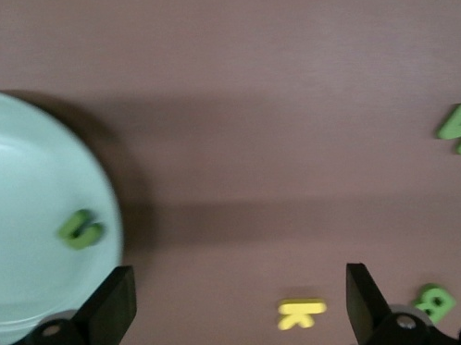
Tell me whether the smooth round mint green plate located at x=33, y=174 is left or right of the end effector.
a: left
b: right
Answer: a
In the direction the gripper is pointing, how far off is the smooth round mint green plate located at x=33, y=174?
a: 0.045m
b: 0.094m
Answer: b
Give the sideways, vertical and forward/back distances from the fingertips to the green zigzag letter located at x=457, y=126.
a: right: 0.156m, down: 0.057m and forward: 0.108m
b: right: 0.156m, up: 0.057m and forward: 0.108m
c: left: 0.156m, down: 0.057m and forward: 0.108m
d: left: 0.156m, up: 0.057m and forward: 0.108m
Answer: b
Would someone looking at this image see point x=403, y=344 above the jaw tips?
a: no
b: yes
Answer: a
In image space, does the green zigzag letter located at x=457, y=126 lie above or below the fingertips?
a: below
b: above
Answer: b
